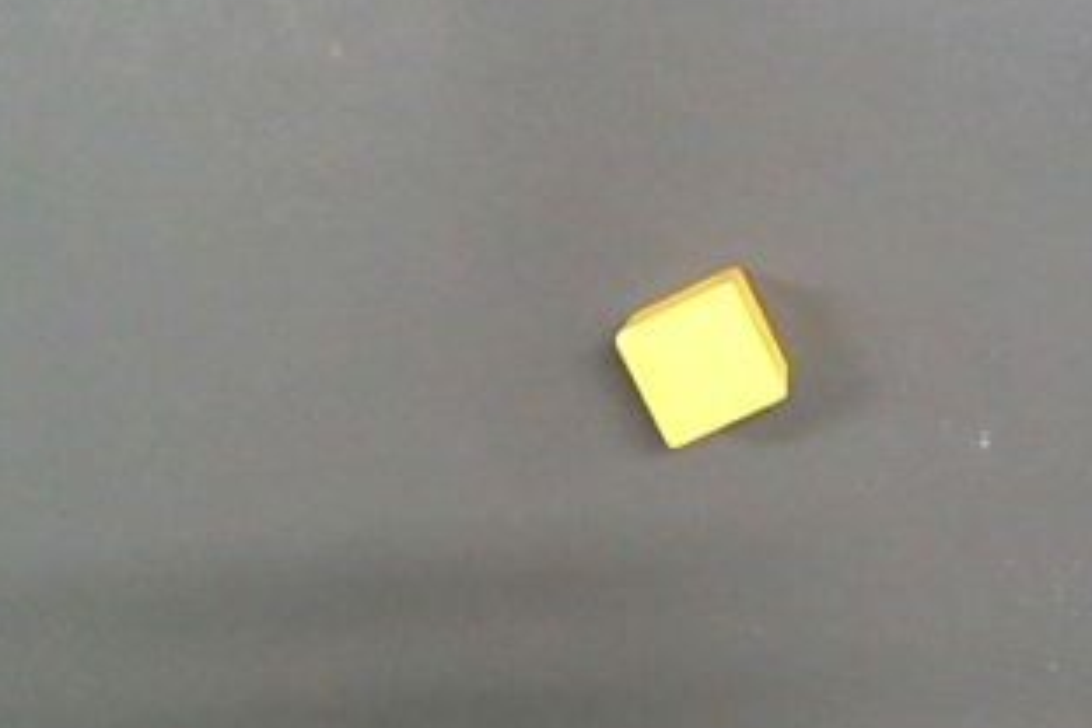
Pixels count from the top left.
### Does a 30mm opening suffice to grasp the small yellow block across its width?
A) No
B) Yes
A

